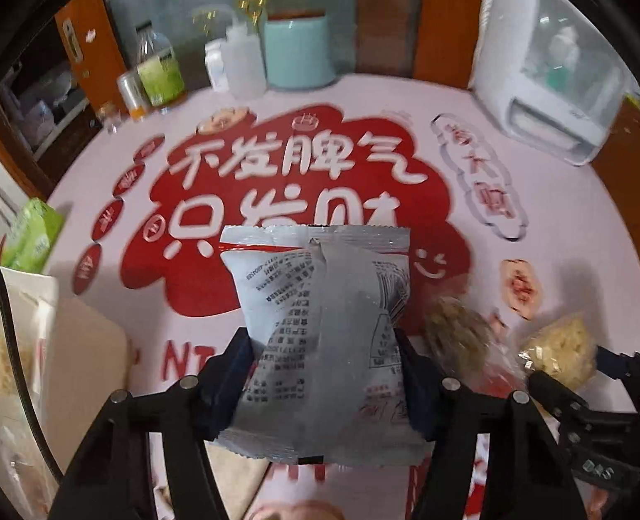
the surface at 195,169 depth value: 25 cm
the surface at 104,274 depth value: 19 cm
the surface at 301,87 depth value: 33 cm
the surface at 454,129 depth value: 28 cm
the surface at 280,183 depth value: 23 cm
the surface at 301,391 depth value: 7 cm
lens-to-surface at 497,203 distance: 21 cm
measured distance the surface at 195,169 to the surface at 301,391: 27 cm
